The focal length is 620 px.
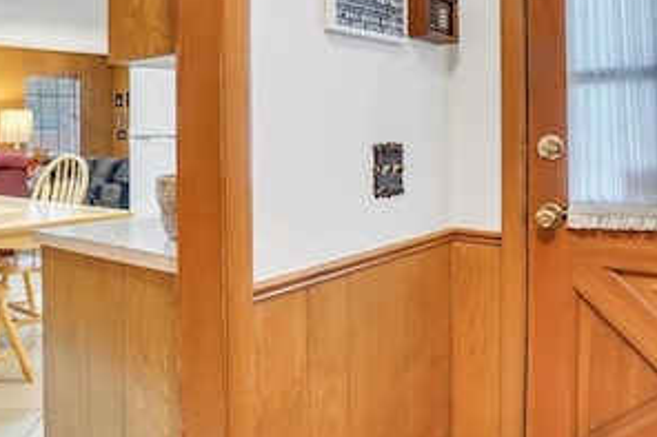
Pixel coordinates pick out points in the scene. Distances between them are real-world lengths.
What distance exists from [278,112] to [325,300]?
17.2 inches

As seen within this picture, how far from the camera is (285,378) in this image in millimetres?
1301

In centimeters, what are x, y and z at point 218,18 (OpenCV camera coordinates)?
(-20, -37, 110)

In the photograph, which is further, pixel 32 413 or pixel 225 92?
pixel 32 413

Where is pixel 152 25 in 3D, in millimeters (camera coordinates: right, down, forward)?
(-387, -427, 1316)

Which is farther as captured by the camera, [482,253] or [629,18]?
[482,253]

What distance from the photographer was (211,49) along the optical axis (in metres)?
1.11

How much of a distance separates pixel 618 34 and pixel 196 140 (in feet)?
3.61

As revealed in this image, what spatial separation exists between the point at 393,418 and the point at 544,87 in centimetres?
96

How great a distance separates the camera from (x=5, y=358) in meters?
3.27

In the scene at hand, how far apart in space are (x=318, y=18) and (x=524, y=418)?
1.23 metres

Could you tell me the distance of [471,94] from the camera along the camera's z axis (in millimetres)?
1767

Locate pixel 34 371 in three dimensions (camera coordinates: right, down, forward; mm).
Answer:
(-1475, 750, 3190)

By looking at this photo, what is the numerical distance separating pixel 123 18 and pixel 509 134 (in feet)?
3.45

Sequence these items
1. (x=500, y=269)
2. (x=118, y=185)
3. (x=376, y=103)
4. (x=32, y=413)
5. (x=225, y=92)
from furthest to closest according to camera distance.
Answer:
(x=118, y=185) > (x=32, y=413) > (x=500, y=269) > (x=376, y=103) > (x=225, y=92)

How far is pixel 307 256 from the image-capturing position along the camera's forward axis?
4.35 feet

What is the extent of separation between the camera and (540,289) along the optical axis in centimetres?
173

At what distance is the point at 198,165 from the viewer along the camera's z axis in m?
1.16

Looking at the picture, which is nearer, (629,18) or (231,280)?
(231,280)

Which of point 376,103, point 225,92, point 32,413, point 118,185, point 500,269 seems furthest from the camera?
point 118,185

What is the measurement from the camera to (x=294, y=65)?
48.9 inches

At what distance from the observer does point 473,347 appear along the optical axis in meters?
1.86

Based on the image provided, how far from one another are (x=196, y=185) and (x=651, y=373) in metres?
1.24
